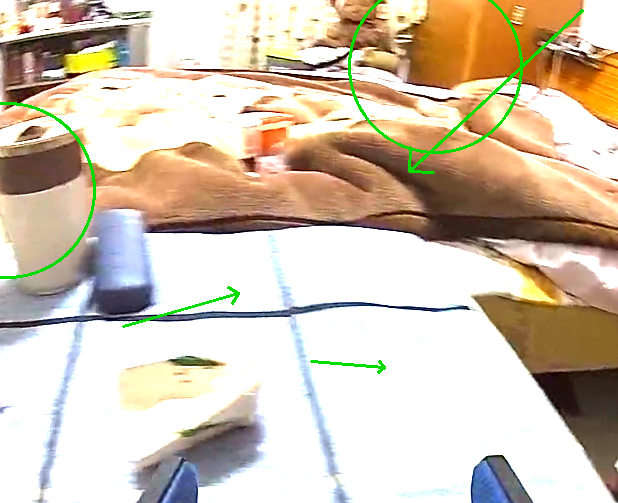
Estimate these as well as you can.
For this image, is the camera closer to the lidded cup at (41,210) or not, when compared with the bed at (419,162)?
yes
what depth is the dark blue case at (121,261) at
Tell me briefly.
Looks like 14.9 in.
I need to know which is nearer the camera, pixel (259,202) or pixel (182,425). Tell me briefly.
Going with pixel (182,425).
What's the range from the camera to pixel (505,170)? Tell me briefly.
Around 27.9 in.
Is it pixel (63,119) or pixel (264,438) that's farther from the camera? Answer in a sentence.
The farther one is pixel (63,119).
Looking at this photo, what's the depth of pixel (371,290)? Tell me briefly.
About 16.1 in from the camera.
